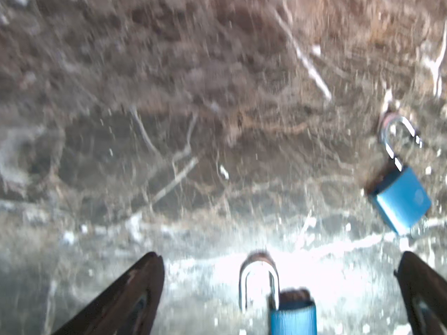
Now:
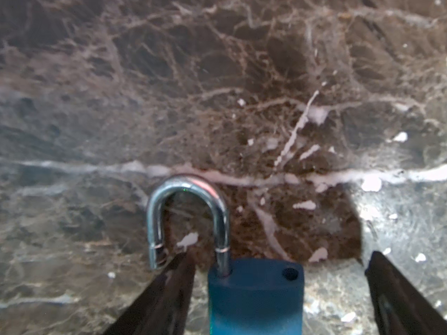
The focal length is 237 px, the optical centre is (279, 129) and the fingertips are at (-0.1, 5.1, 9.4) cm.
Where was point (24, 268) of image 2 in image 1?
[170, 324]
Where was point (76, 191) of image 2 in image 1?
[203, 274]
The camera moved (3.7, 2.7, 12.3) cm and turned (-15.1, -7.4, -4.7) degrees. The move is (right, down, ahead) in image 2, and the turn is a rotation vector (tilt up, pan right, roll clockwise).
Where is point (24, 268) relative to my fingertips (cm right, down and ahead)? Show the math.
In image 1: (170, 324)
Lens distortion: small
Without the rotation = (170, 324) rotated by (15.1, 7.4, 4.7) degrees = (208, 224)
Disparity in x = 208 - 24 = 184 px
Pixels from centre = 208 - 279 = -71 px
Depth = (focal length * move right - pixels from centre * move ahead) / disparity = (237 * 3.7 - (-71) * 12.3) / 184 = (876.9 - (-873.3)) / 184 = 1750.2 / 184 = 9.5 cm
Right of the camera ≈ -10.3 cm
Down from the camera ≈ 5.2 cm
Offset = (right, down, depth) - fingertips = (-10.3, 5.2, 9.5) - (-0.1, 5.1, 9.4) = (-10.2, 0.1, 0.1) cm
Between the fingers? no
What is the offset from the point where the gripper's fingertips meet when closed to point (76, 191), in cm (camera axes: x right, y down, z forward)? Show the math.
In image 1: (203, 274)
Lens distortion: small
Without the rotation = (203, 274) rotated by (15.1, 7.4, 4.7) degrees = (234, 191)
Disparity in x = 234 - 76 = 158 px
Pixels from centre = 234 - 279 = -45 px
Depth = (focal length * move right - pixels from centre * move ahead) / disparity = (237 * 3.7 - (-45) * 12.3) / 158 = (876.9 - (-553.5)) / 158 = 1430.4 / 158 = 9.1 cm
Right of the camera ≈ -7.8 cm
Down from the camera ≈ 2.2 cm
Offset = (right, down, depth) - fingertips = (-7.8, 2.2, 9.1) - (-0.1, 5.1, 9.4) = (-7.7, -2.9, -0.3) cm
Between the fingers? no
